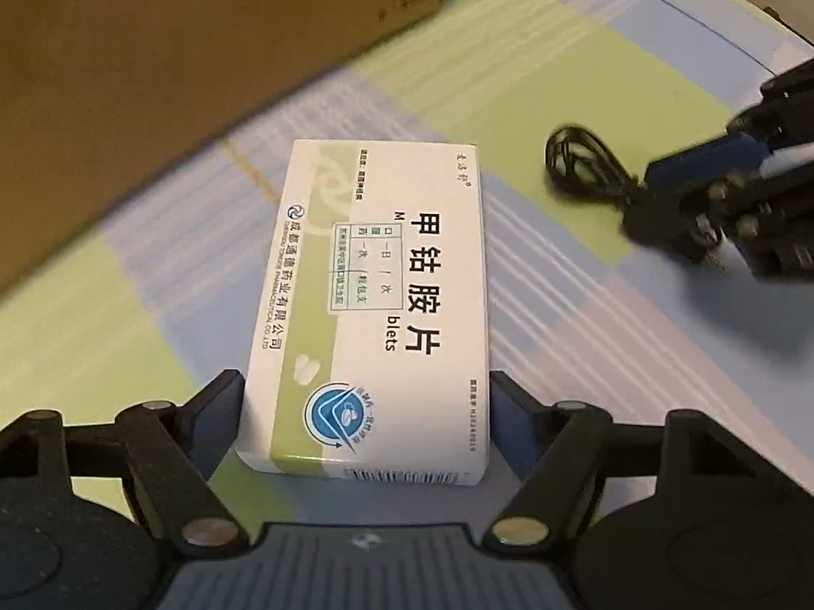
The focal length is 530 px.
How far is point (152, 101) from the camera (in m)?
0.193
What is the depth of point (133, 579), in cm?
4.8
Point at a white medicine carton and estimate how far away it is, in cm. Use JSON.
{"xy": [366, 378], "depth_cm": 14.6}
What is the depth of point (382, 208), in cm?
18.2
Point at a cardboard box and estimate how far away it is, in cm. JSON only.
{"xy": [70, 23], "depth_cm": 14.4}
